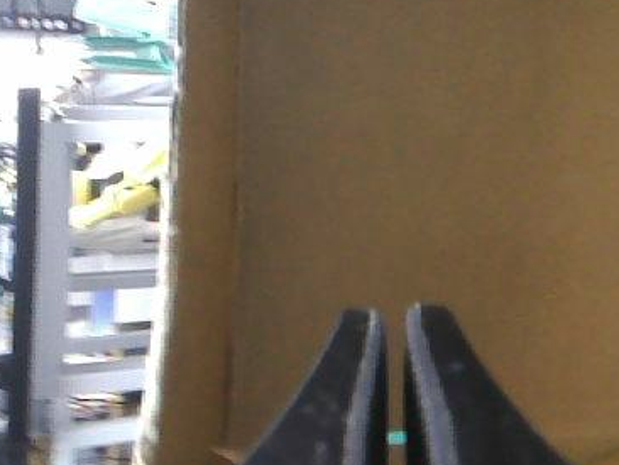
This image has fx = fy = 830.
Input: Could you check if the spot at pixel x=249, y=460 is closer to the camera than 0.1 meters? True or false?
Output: True.
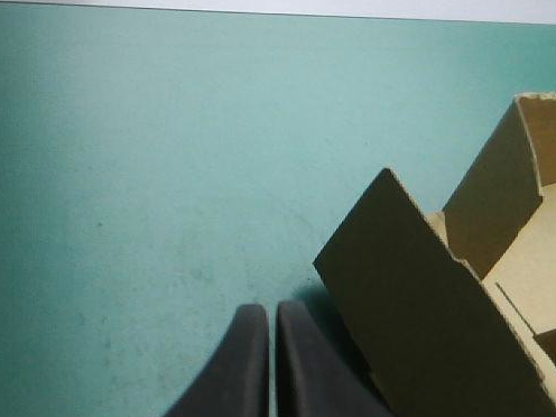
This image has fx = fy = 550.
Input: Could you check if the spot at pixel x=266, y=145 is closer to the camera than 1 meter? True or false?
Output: True.
